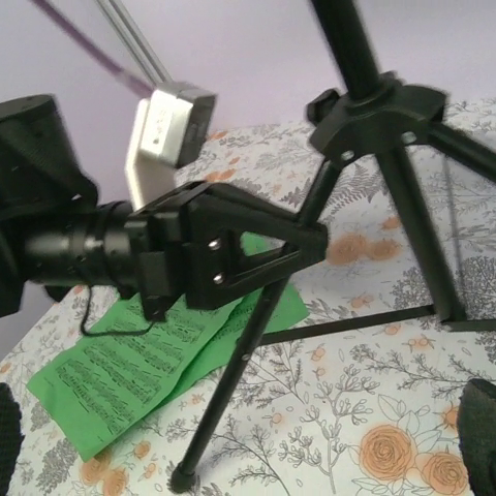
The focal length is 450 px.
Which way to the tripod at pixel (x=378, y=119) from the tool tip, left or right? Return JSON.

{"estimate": "right"}

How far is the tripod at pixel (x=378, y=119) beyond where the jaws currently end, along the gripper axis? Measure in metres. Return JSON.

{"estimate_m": 0.152}

